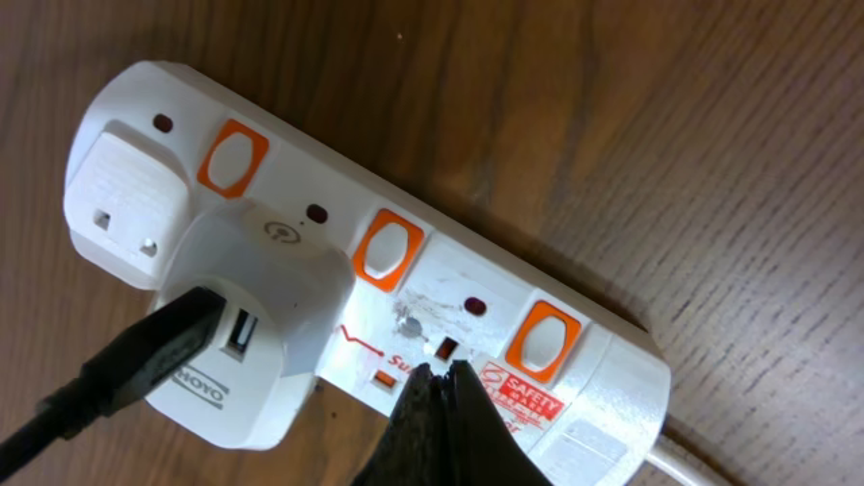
Grasp planning: width of the orange switch near x=542, y=346? About 0.016 metres, judging by the image.
Give me the range from the camera to the orange switch near x=542, y=346. I'd estimate 0.131 metres.
